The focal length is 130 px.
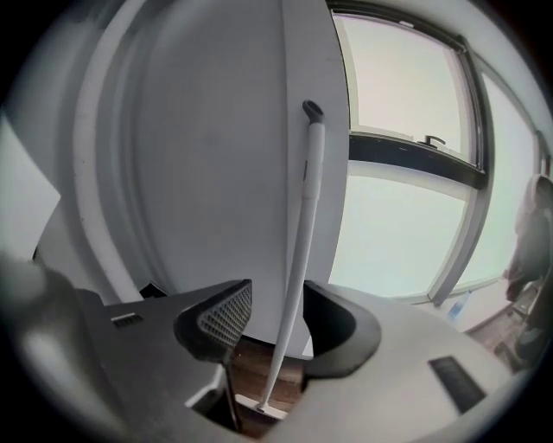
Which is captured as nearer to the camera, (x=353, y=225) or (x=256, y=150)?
(x=256, y=150)

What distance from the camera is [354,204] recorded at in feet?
1.635

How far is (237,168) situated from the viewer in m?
0.233

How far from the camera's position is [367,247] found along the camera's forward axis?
1.779 ft

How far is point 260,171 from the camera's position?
0.224m

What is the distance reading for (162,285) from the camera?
0.626m

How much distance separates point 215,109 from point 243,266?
362 mm

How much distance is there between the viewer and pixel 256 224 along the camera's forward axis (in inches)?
10.45

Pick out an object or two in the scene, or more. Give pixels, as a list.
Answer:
- large window (406, 87)

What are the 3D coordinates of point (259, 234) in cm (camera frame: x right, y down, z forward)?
(-3.6, 3.0, 27.1)

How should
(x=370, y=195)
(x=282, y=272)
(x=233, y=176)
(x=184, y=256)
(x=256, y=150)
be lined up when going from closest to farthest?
1. (x=256, y=150)
2. (x=233, y=176)
3. (x=282, y=272)
4. (x=184, y=256)
5. (x=370, y=195)

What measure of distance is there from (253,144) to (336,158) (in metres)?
0.140

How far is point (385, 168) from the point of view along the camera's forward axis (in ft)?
1.319

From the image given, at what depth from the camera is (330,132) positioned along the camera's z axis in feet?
0.516

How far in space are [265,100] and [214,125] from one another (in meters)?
0.112

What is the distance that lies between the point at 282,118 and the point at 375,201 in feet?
1.651

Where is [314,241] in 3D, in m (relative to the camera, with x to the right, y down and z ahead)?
(0.065, 0.039, 0.222)

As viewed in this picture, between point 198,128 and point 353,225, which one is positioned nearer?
point 198,128
